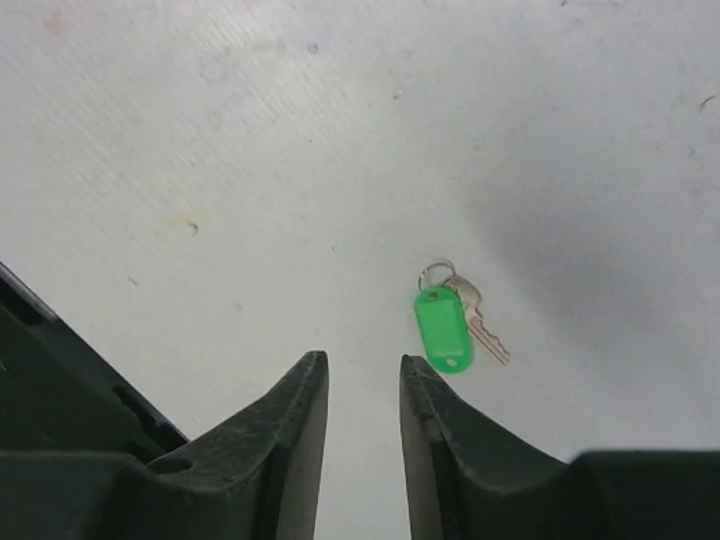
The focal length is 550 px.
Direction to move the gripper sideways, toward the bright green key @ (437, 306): right.
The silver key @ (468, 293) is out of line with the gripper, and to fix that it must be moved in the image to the left.
